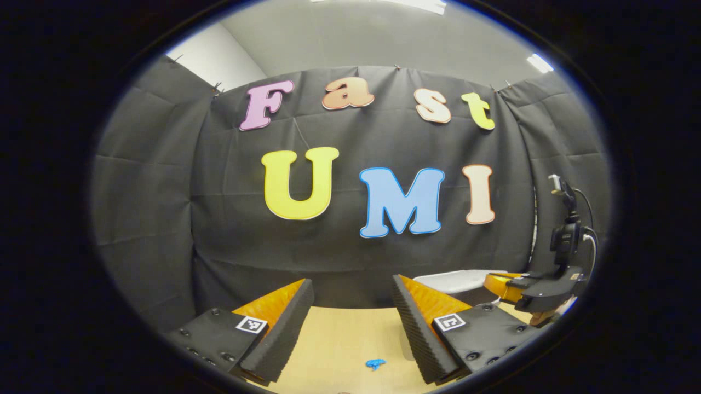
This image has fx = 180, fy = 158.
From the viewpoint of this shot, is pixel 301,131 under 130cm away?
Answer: yes
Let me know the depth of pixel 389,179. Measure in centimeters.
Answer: about 71.1cm
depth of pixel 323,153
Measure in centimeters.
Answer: about 71.3cm
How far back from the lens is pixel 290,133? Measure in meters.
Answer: about 0.723m
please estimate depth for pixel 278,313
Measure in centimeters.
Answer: about 7.7cm
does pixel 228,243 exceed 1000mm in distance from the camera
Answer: no
